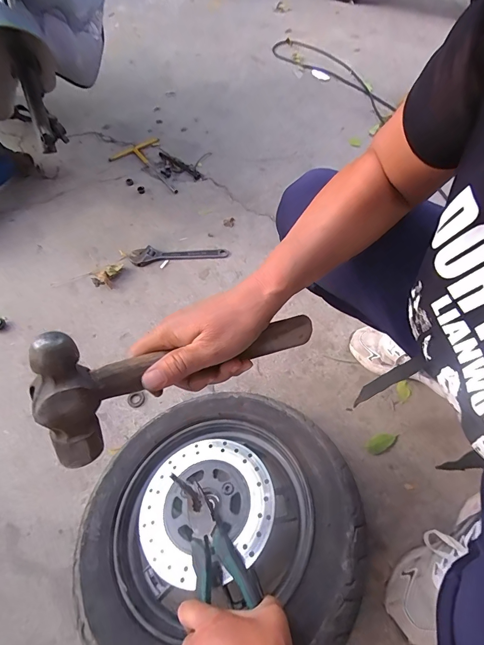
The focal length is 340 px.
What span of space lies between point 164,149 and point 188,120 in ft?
0.615

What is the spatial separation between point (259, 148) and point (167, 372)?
109.7 centimetres

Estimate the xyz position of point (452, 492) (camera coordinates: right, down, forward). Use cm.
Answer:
(35.7, 28.9, 58.4)

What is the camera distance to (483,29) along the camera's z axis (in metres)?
0.209

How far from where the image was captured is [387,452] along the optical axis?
24.21 inches

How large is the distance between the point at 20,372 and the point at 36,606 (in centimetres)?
39.3

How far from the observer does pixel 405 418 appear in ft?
2.119

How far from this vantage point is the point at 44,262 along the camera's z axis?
839 millimetres

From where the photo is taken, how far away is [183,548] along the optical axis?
0.418 metres

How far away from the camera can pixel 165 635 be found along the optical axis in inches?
15.10

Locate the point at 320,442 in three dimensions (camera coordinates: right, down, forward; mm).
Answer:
(113, 174, 497)

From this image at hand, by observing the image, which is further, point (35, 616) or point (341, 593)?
point (35, 616)

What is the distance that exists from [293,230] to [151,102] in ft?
4.614

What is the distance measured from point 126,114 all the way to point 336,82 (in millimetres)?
852

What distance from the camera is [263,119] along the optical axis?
125.5 cm

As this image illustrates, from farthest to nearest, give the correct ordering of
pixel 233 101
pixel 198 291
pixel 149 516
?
pixel 233 101 → pixel 198 291 → pixel 149 516

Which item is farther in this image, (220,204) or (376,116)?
(376,116)

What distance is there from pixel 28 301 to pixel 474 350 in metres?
0.845

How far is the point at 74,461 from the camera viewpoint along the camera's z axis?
26.5cm

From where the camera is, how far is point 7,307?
775mm

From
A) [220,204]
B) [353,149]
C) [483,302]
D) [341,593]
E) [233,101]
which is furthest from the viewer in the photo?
[233,101]

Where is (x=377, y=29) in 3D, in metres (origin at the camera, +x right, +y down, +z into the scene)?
(0.623, -1.354, 1.586)

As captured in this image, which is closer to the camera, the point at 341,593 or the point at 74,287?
the point at 341,593
